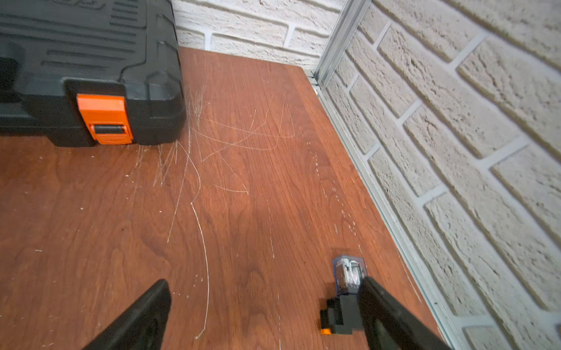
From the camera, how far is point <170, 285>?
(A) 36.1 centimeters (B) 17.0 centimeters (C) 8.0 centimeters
(B)
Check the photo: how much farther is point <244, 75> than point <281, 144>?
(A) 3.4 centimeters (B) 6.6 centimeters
(B)
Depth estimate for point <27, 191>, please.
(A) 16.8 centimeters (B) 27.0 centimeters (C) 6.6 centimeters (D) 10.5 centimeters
(A)
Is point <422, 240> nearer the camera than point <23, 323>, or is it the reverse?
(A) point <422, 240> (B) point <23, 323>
(B)
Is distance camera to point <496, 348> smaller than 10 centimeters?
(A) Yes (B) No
(B)
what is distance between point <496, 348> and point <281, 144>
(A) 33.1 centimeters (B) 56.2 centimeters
(A)
